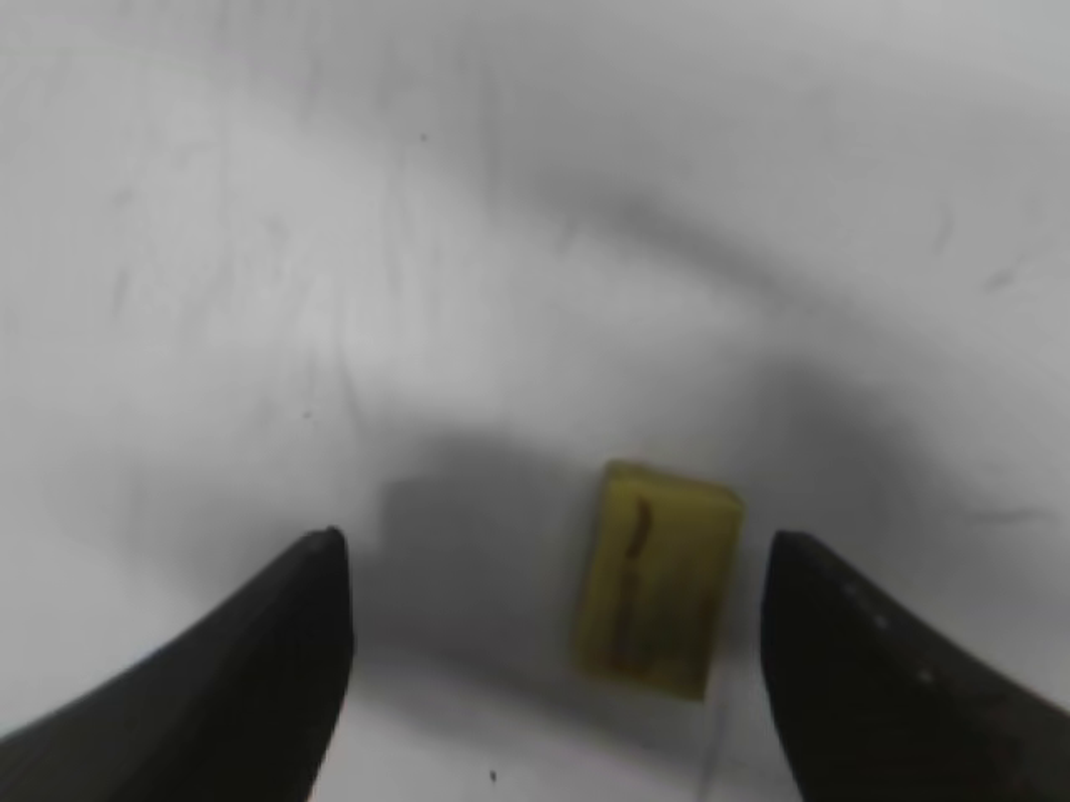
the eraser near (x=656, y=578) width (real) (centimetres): 2.2
